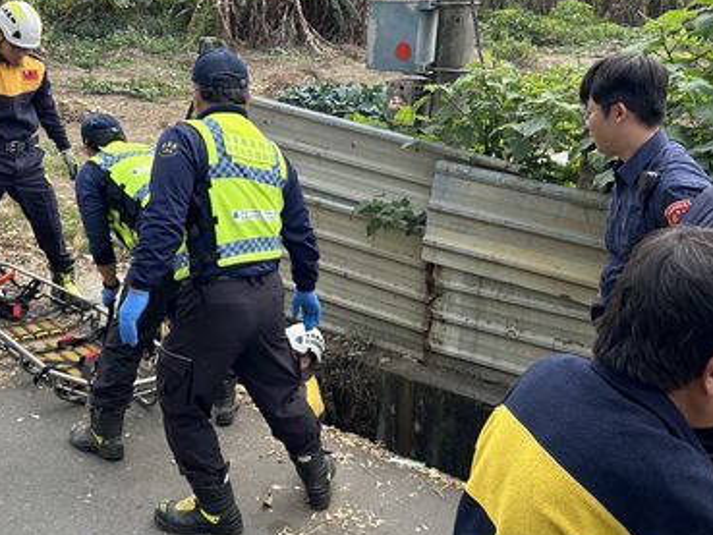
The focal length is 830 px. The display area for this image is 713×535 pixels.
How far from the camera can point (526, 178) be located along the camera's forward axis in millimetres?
4222

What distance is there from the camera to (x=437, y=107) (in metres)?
4.90

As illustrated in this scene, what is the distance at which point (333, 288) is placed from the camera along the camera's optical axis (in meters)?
5.04

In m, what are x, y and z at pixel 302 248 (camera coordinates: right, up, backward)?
(-0.24, 0.08, -3.67)

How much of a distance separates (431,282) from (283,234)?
48.4 inches

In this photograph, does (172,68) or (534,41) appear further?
(534,41)

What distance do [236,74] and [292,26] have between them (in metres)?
14.5

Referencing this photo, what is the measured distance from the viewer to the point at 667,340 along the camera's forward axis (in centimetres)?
124

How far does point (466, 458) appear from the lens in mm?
4475

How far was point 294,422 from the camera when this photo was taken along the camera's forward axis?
11.4 feet

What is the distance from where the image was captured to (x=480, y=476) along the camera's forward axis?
1378 millimetres

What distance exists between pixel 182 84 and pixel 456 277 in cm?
999

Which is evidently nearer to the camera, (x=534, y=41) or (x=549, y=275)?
(x=549, y=275)

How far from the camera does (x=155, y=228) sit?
310 cm

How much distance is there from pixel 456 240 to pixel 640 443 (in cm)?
323

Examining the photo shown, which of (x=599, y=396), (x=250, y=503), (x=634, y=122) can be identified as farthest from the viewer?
(x=250, y=503)

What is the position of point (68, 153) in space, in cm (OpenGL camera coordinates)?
(-204, 81, -581)

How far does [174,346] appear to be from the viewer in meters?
3.28

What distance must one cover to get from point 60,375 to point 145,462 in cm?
81

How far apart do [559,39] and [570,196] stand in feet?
60.6

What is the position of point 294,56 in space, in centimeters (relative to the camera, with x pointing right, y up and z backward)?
(-123, 416, -1649)

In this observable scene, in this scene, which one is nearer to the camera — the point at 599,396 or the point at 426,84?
the point at 599,396

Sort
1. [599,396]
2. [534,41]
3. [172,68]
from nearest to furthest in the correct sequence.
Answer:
[599,396] → [172,68] → [534,41]
